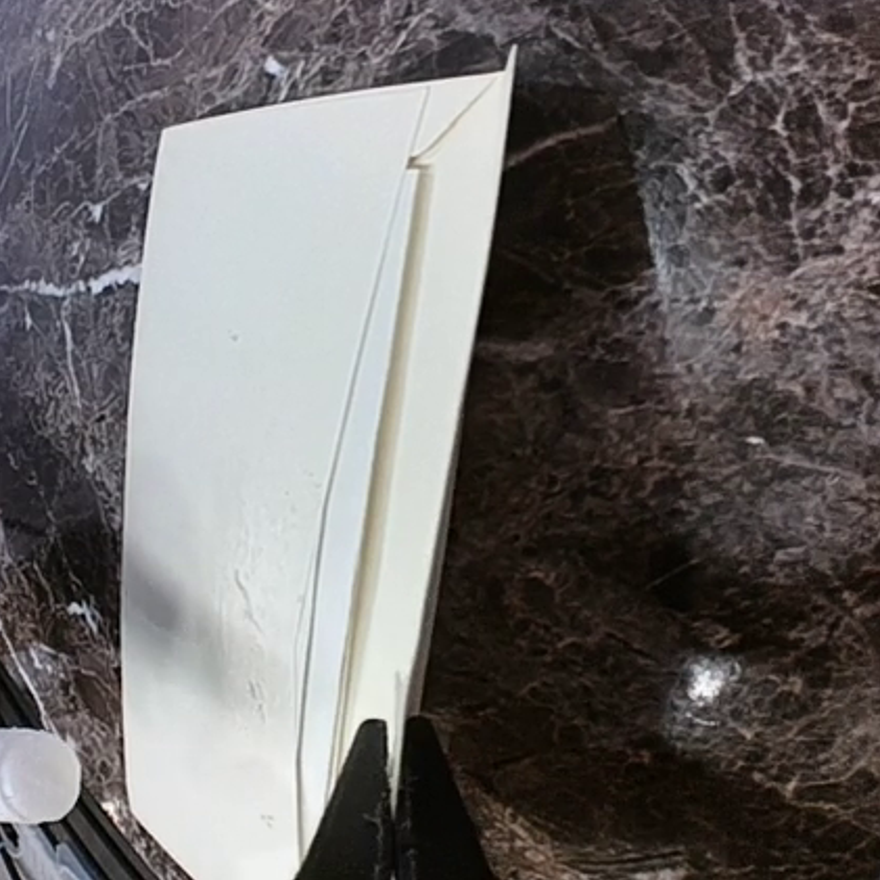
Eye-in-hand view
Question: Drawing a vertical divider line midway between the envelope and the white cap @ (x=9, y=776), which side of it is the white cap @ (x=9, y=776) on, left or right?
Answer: left

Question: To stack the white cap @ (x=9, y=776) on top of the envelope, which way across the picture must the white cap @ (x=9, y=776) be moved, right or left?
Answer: right

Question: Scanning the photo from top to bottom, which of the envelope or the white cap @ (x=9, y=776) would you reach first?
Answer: the envelope

